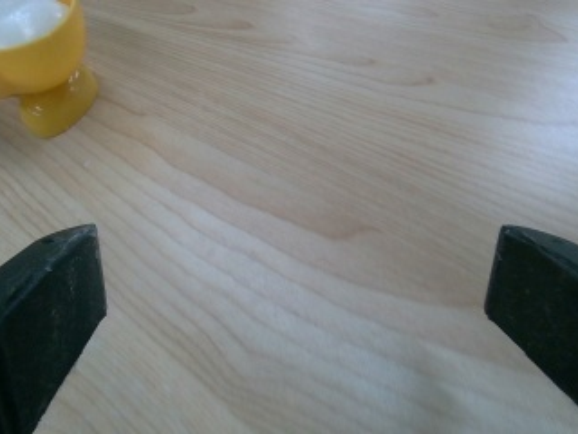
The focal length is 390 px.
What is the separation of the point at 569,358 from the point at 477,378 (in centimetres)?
5.5

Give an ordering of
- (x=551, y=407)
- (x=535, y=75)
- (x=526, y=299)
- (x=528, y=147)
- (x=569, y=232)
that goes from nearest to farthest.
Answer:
(x=526, y=299), (x=551, y=407), (x=569, y=232), (x=528, y=147), (x=535, y=75)

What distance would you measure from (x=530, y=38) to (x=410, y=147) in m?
0.10

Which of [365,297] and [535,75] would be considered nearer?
[365,297]

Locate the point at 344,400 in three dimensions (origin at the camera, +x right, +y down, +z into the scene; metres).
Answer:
(0.017, 0.057, 0.123)

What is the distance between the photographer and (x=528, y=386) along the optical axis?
0.12 meters

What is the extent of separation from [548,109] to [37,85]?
0.24 metres

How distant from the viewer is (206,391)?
127 millimetres

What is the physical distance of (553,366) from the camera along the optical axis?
3.12 inches

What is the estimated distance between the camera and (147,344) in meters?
0.14

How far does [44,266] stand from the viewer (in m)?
0.07

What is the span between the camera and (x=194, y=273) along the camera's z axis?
0.497 feet

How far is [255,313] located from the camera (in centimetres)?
14.1

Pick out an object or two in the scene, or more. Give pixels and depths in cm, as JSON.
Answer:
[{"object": "bowl", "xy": [17, 62], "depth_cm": 16.2}]

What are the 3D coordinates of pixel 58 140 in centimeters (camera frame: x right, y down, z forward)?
(-12.3, -4.1, 20.1)

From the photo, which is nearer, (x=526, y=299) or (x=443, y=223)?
(x=526, y=299)

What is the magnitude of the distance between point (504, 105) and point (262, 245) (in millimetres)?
132

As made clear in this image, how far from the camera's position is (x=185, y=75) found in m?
0.22
